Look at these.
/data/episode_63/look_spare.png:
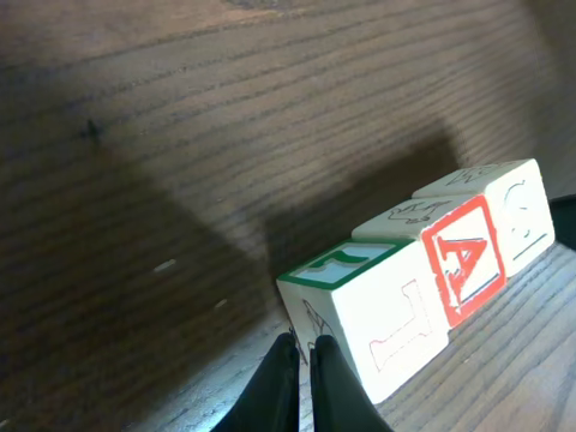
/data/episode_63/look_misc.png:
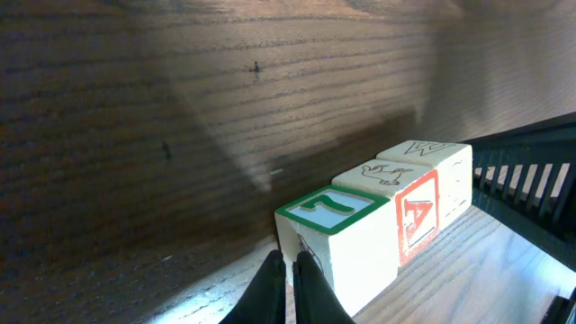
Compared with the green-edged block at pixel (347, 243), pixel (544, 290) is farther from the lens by 0.301 m.
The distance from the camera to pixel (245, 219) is 0.101 m.
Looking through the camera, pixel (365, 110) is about 0.132 m away.
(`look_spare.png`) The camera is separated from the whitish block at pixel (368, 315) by 0.091 m.
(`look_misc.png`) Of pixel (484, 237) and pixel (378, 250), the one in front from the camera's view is pixel (378, 250).
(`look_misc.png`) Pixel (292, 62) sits 0.106 m from the camera.
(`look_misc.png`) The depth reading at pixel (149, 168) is 0.081 m.
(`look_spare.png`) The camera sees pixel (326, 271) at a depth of 0.101 m.
